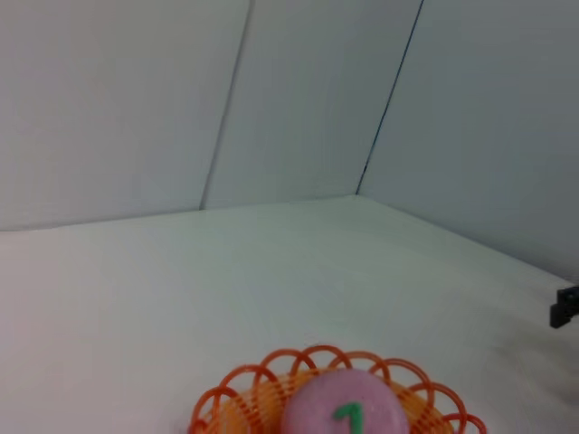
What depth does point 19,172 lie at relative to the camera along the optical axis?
46.0cm

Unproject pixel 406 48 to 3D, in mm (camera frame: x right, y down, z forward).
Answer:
(194, -270, 871)

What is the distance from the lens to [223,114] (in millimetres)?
613

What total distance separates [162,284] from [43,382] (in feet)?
0.504

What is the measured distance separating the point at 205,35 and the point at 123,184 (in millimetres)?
169

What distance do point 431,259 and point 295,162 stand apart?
0.729 ft

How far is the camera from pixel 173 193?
606mm

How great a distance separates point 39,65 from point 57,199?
0.121 metres

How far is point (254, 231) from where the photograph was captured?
0.634 metres

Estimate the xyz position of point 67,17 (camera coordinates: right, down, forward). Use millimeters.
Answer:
(-169, -159, 436)

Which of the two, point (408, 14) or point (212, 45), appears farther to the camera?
point (408, 14)

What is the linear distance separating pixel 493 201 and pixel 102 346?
650mm

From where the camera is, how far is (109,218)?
55.3cm

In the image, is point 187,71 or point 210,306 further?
point 187,71

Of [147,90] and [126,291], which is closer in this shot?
[126,291]

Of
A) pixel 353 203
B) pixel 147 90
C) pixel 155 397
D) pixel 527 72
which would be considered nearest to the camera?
pixel 155 397

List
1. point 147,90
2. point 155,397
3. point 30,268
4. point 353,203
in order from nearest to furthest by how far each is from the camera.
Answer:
point 155,397 < point 30,268 < point 147,90 < point 353,203

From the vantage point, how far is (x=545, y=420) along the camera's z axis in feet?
1.349

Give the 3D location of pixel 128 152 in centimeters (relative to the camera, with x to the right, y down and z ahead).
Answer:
(-14.9, -6.5, 53.6)

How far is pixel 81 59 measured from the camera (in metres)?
0.459

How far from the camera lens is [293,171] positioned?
76.6cm

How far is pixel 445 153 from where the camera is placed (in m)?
0.858

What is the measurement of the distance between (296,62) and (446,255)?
1.055 feet
